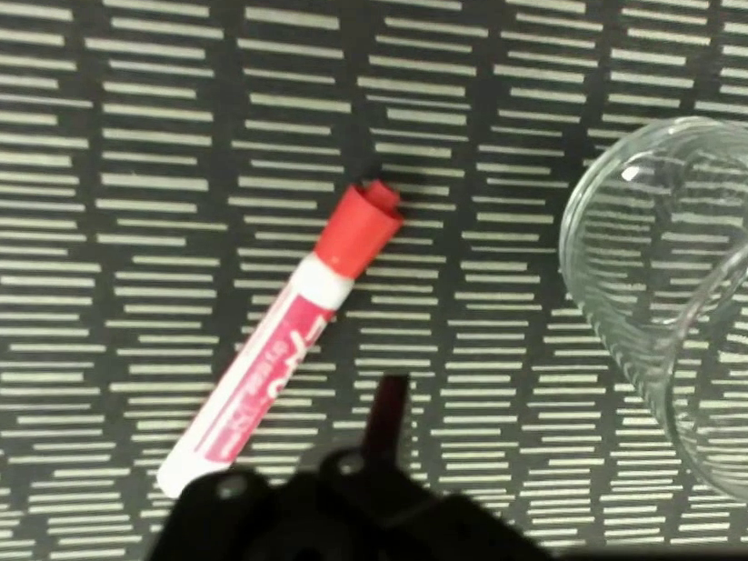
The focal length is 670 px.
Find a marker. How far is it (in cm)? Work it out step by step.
Position in the image: (276, 343)
Opposite edges: (257, 326), (304, 358)
Span in pixels = √((304 - 257)² + (358 - 326)²) = 57 px
True span ≈ 1.7 cm
Depth = focal length × true span / span in pixels = 670 × 1.7 / 57 = 20.0 cm
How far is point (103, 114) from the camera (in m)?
0.18
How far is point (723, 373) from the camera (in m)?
0.26
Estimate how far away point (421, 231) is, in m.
0.21
